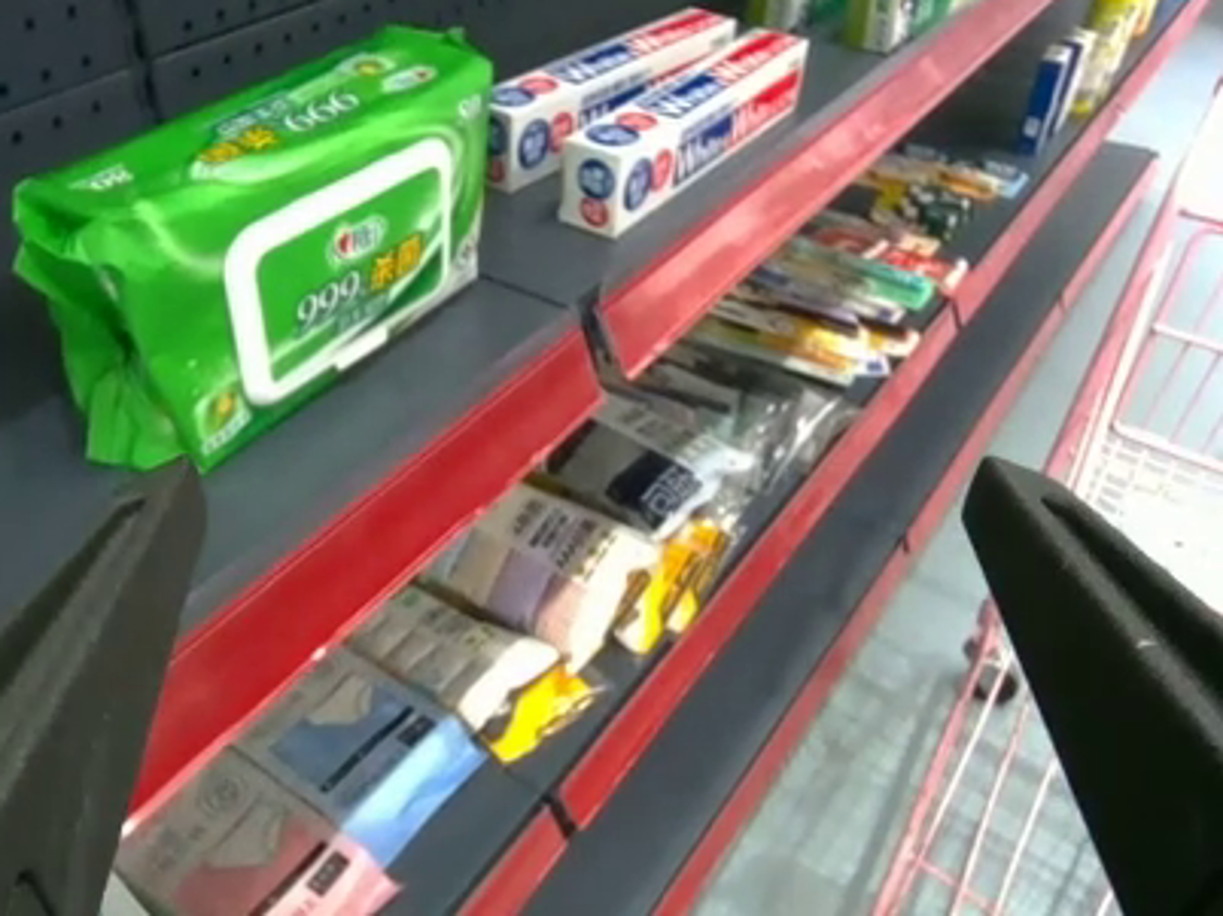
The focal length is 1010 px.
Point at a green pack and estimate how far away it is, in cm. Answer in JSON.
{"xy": [275, 241], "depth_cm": 34.2}
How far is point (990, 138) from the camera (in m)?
1.490
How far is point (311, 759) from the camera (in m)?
0.729
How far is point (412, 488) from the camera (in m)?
0.383
